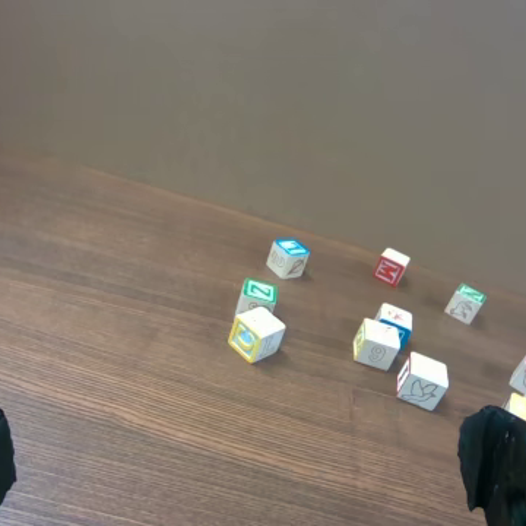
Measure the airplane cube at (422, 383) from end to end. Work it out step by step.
Real size ~ 3.9 cm
Endpoints: (413, 404), (432, 360)
Size in pixels = sqrt((432 - 413)**2 + (404 - 360)**2) = 48 px
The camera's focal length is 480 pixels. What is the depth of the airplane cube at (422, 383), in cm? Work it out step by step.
Depth = focal length * real size / size in pixels = 480 * 3.9 / 48 = 39.0 cm
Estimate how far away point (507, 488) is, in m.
0.085
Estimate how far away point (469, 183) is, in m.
0.576
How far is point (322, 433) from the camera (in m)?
0.334
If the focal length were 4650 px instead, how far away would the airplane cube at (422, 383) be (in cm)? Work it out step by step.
Depth = focal length * real size / size in pixels = 4650 * 3.9 / 48 = 377.8 cm
